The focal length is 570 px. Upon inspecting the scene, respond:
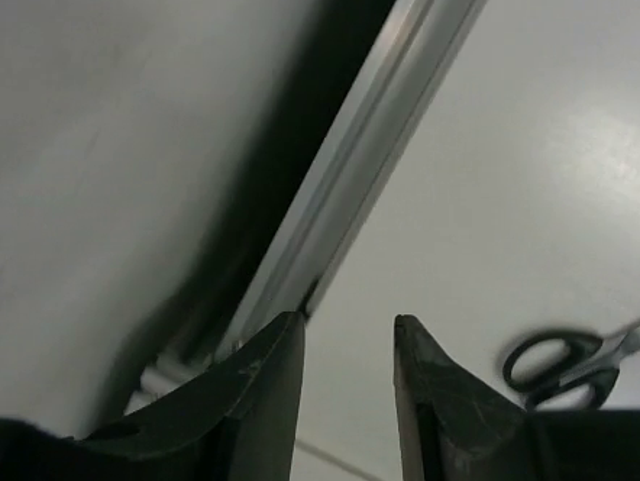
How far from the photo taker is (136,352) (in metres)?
0.385

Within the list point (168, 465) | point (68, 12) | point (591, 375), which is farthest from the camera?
point (591, 375)

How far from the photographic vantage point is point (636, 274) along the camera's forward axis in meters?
0.308

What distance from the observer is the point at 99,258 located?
10.33 inches

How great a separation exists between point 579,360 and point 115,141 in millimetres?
273

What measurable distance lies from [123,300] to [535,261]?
0.761ft

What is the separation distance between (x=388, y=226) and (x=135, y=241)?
135 mm

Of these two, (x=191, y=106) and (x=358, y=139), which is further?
(x=358, y=139)

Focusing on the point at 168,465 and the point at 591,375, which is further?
the point at 591,375

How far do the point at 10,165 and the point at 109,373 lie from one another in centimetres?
23.1

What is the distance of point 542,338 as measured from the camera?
12.73 inches

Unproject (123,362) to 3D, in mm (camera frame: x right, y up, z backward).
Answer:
(-128, -79, -378)

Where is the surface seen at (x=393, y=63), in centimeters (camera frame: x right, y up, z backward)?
(4.2, 10.5, -33.4)

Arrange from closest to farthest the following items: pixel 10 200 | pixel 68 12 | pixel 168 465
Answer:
pixel 168 465, pixel 68 12, pixel 10 200

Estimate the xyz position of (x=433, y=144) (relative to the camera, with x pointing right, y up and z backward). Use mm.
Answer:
(61, 53, -306)

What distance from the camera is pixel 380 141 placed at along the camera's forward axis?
1.108ft

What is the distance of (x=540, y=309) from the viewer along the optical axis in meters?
0.321

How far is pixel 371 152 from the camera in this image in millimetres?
342

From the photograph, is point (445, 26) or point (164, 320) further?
point (164, 320)

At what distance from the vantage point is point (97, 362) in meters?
0.339

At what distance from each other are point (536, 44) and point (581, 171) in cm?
7.1

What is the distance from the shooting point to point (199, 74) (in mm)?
256

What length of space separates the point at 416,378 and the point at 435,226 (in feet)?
0.750
